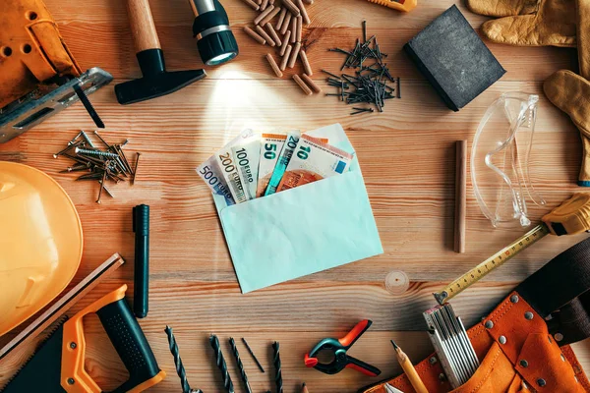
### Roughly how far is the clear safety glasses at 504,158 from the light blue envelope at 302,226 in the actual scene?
approx 240 millimeters

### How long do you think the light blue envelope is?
Approximately 161 millimeters.

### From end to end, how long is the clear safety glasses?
close to 150 millimeters

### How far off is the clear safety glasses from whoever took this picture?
Roughly 765 millimeters from the viewpoint.

